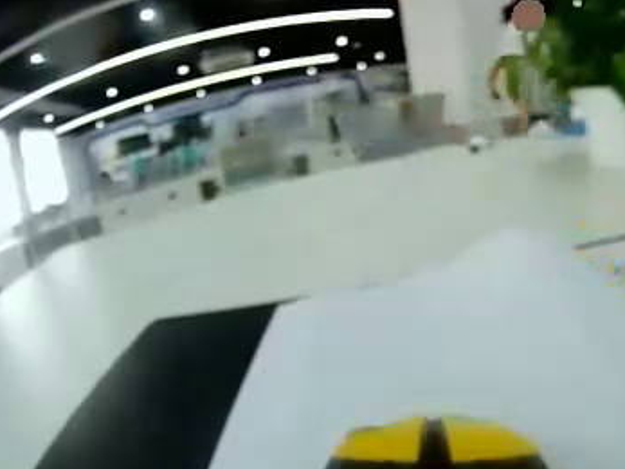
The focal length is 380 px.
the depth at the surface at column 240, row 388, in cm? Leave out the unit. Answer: 18.2
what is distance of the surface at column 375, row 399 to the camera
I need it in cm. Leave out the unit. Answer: 14.9
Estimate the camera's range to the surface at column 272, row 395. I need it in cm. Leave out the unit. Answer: 16.9
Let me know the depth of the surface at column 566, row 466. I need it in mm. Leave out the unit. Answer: 83
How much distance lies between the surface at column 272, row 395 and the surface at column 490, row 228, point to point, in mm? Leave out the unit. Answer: 240
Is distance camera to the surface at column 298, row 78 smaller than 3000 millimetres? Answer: nope
